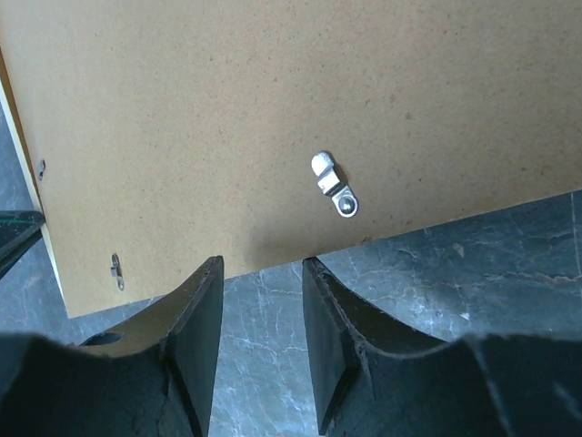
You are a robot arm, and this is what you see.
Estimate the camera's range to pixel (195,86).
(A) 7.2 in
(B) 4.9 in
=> (A)
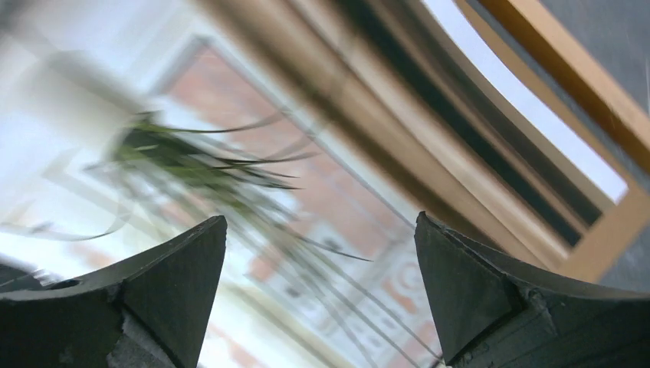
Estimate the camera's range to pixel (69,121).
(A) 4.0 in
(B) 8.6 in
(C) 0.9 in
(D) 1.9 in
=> (B)
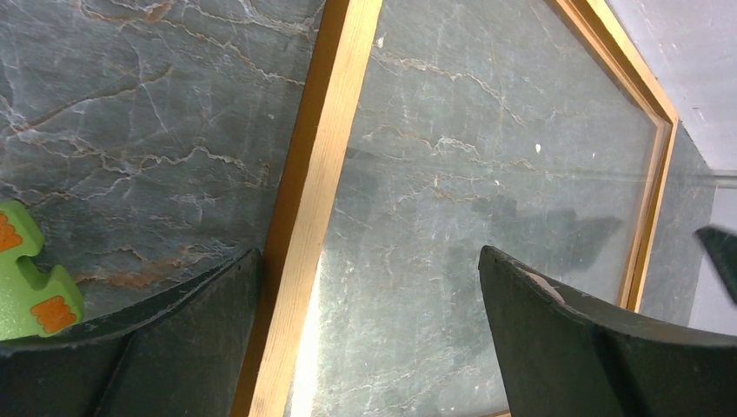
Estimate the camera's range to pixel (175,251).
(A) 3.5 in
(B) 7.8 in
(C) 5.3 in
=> (C)
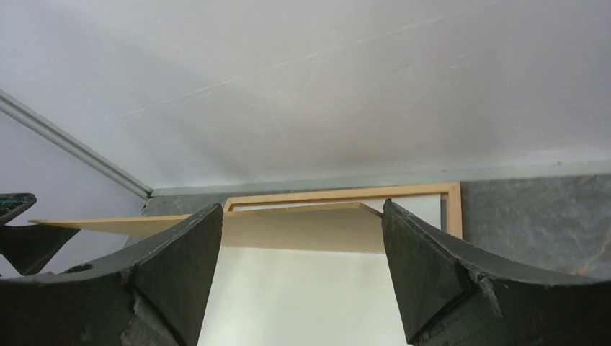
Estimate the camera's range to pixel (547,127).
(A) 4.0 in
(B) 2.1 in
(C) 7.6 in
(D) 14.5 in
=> (D)
